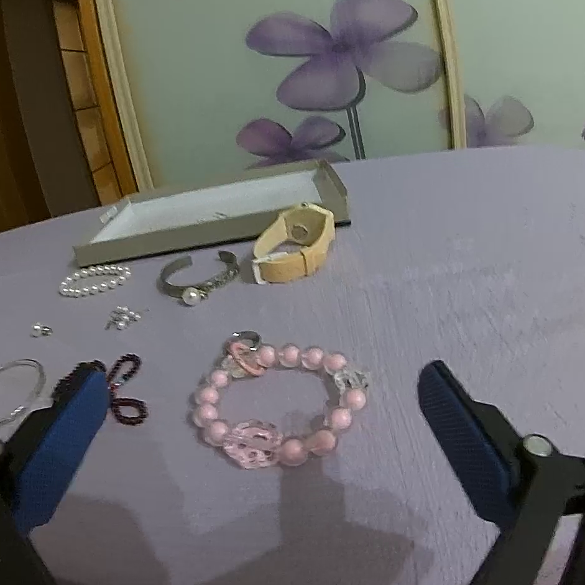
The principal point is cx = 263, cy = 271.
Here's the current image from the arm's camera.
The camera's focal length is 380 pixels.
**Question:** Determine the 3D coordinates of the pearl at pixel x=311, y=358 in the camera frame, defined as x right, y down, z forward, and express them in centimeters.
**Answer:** (2.5, 5.3, 19.8)

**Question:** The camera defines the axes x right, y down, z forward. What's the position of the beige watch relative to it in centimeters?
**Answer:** (3.4, -3.0, 32.8)

